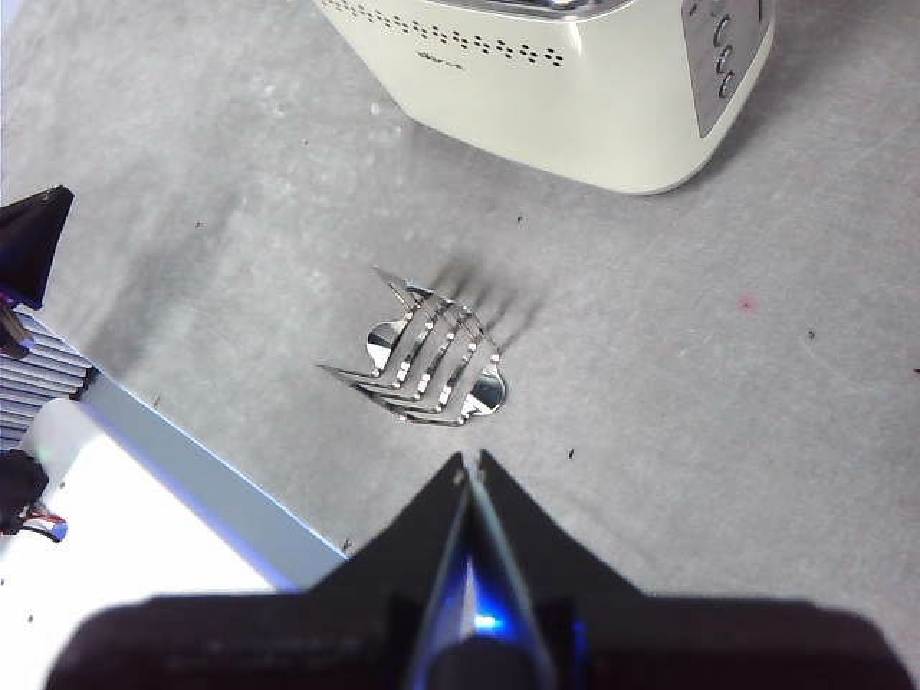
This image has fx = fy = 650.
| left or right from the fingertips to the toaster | right |
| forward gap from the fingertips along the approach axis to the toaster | 8.7 inches |
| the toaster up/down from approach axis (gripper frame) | 2.8 inches up |
